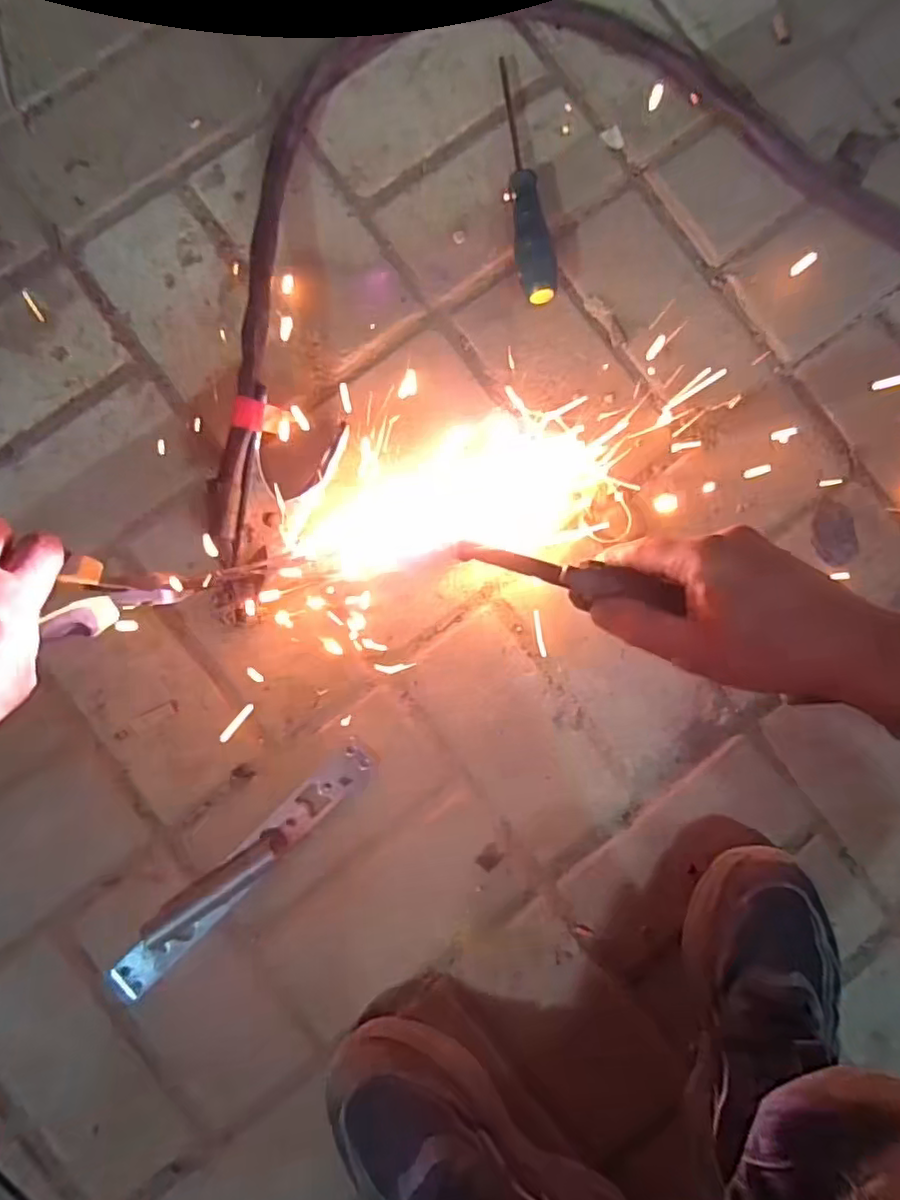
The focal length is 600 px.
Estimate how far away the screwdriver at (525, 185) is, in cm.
46.0
